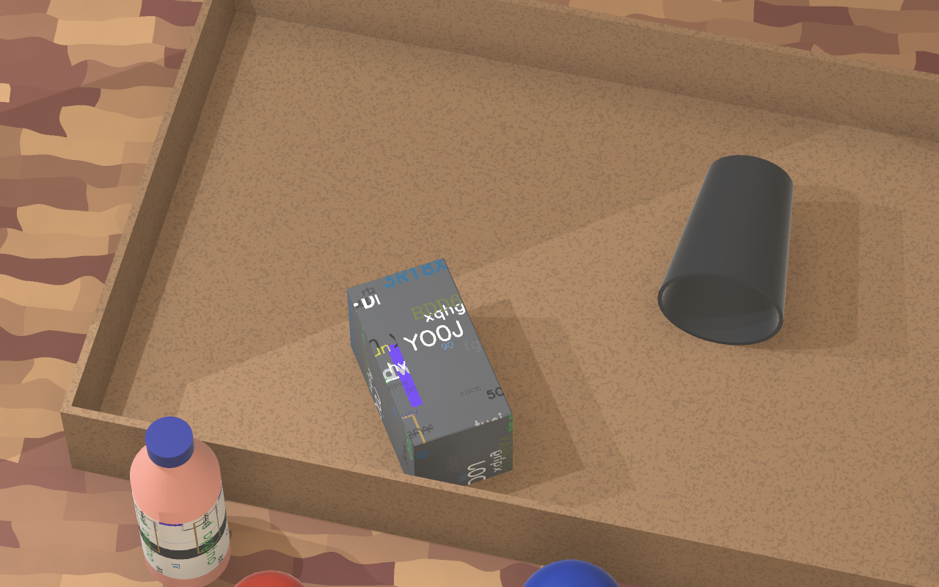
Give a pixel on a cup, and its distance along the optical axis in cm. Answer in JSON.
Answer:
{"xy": [733, 254], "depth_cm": 231.2}

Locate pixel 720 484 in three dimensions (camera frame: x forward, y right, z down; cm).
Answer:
(231.4, 16.8, 12.8)

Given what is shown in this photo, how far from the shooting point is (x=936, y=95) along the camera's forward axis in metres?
2.417

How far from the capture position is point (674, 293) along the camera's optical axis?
236.5cm

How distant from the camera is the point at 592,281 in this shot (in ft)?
7.881

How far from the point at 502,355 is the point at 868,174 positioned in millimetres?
300

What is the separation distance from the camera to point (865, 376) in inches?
92.86

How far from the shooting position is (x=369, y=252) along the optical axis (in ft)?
7.929

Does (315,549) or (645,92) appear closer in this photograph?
(315,549)

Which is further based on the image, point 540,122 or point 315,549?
point 540,122

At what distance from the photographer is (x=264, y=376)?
2363 millimetres

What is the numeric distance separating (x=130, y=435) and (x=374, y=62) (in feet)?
1.259

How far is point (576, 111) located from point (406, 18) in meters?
0.139

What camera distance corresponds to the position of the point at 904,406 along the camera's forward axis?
7.696 feet

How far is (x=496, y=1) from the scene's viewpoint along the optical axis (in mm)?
2445

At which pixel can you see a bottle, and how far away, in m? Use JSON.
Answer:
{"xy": [180, 506], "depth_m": 2.188}

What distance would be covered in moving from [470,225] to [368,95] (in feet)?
0.443

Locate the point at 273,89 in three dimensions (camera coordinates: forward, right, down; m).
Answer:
(2.493, -0.142, -0.147)

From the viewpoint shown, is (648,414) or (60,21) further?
(60,21)
